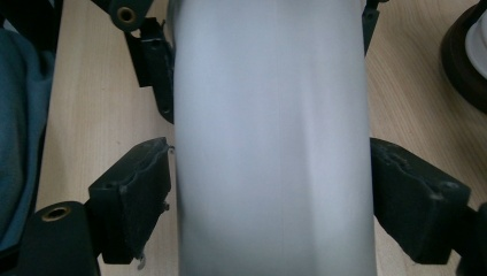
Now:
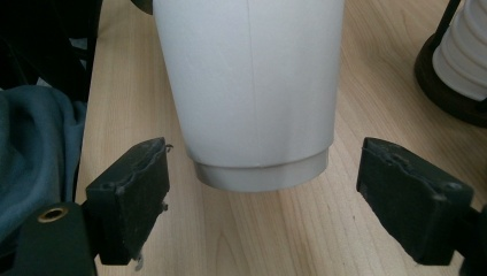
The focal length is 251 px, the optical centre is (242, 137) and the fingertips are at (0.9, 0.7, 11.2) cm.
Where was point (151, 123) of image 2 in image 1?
[132, 87]
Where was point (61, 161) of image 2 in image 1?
[22, 124]
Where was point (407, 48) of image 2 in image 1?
[435, 23]
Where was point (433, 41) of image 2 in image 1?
[470, 17]
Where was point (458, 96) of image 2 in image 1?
out of view
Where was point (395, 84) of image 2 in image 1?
[417, 65]
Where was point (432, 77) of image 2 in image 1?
[462, 61]
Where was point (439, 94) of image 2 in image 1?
[466, 83]
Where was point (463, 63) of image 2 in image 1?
out of view
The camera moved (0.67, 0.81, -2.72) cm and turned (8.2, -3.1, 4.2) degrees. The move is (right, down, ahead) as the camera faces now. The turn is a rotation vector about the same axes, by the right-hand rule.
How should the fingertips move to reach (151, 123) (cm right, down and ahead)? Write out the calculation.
In image 1: (132, 87)
Lens distortion: small
Corrected for the turn = (132, 87) rotated by (-8.2, 3.1, -4.2) degrees = (147, 132)
Shift in y = 132 - 123 = 9 px, too small to triangulate
Depth by eye ~ 24.6 cm
Right of the camera ~ -9.1 cm
Down from the camera ~ -1.4 cm
From the fingertips = (right, down, depth) - fingertips = (-9.1, -1.4, 24.6) - (0.9, 0.7, 11.2) = (-10.0, -2.1, 13.4) cm
Would the fingertips close on that exact spot? no
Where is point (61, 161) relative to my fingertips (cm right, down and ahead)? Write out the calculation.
In image 1: (22, 124)
Lens distortion: small
Corrected for the turn = (22, 124) rotated by (-8.2, 3.1, -4.2) degrees = (44, 175)
Shift in x = 44 - 61 = -17 px
Pixels from centre = 44 - 242 = -198 px
Depth = (focal length * move right - pixels from centre * move ahead) / shift = (251 * 0.67 - (-198) * (-2.72)) / (-17) = (168.17 - 538.56) / (-17) = -370.39 / (-17) = 21.8 cm
Right of the camera ~ -16.0 cm
Down from the camera ~ 2.1 cm
From the fingertips = (right, down, depth) - fingertips = (-16.0, 2.1, 21.8) - (0.9, 0.7, 11.2) = (-16.9, 1.4, 10.6) cm
Would the fingertips close on that exact spot? no
